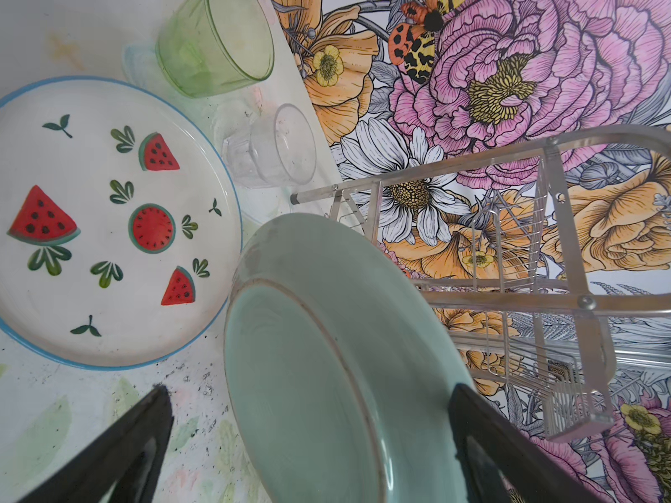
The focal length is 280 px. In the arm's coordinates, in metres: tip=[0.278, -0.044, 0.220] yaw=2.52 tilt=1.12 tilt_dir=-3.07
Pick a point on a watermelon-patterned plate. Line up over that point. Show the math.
Watermelon-patterned plate: pixel (94, 215)
Going straight down, the gripper lands at: (76, 348)
Gap right in the image ≈ 0.005 m
Gap up in the image ≈ 0.086 m
Image right, in the arm's axes = (cos(yaw), sin(yaw)) = (cos(2.52), sin(2.52)) = (-0.813, 0.582)
Image up, in the arm's axes = (-sin(yaw), cos(yaw)) = (-0.582, -0.813)
Move = gap right × image right + gap up × image up = 0.005 × (-0.813, 0.582) + 0.086 × (-0.582, -0.813) = (-0.054, -0.067) m
New position = tip + move = (0.278, -0.044) + (-0.054, -0.067) = (0.224, -0.111) m
Distance to move = √((-0.054)² + (-0.067)²) = 0.086 m
Lined up already (within 0.02 m)? 0.086 ≥ 0.02, so no
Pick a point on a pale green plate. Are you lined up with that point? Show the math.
Pale green plate: pixel (345, 369)
Going straight down, the gripper lands at: (76, 348)
Gap right in the image ≈ 0.026 m
Gap up in the image ≈ 0.005 m, after correcting for the viewing angle (in raw pixels, the point is below the landing spot)
Image right, in the arm's axes = (cos(yaw), sin(yaw)) = (cos(2.52), sin(2.52)) = (-0.813, 0.582)
Image up, in the arm's axes = (-sin(yaw), cos(yaw)) = (-0.582, -0.813)
Move = gap right × image right + gap up × image up = 0.026 × (-0.813, 0.582) + 0.005 × (-0.582, -0.813) = (-0.024, 0.011) m
New position = tip + move = (0.278, -0.044) + (-0.024, 0.011) = (0.254, -0.033) m
Distance to move = √((-0.024)² + 0.011²) = 0.026 m
Lined up (within 0.02 m)? 0.026 ≥ 0.02, so no
